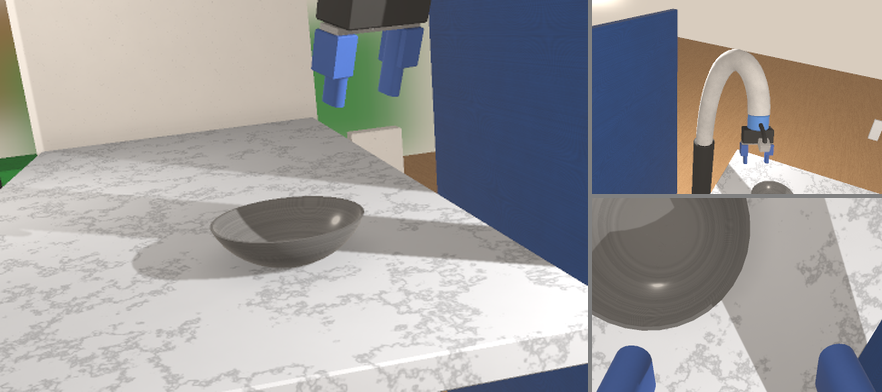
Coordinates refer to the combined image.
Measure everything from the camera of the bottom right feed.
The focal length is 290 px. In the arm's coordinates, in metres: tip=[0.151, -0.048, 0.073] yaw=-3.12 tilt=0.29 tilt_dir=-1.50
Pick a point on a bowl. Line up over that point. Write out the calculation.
Bowl: at (644, 223)
Spot straight below the gripper: (737, 283)
Gap right in the picture ≈ -0.076 m
Gap up in the picture ≈ 0.052 m
Picture right, in the arm's axes = (cos(yaw), sin(yaw)) = (cos(-3.12), sin(-3.12)) = (-1.000, -0.022)
Picture up, in the arm's axes = (-sin(yaw), cos(yaw)) = (0.022, -1.000)
Move = gap right * picture right + gap up * picture up = -0.076 * (-1.000, -0.022) + 0.052 * (0.022, -1.000) = (0.077, -0.050) m
New position = tip + move = (0.151, -0.048) + (0.077, -0.050) = (0.228, -0.098) m
Length of the move = sqrt(0.077^2 + (-0.050)^2) = 0.092 m
Lined up to begin with (within 0.02 m)? 0.092 >= 0.02, so no
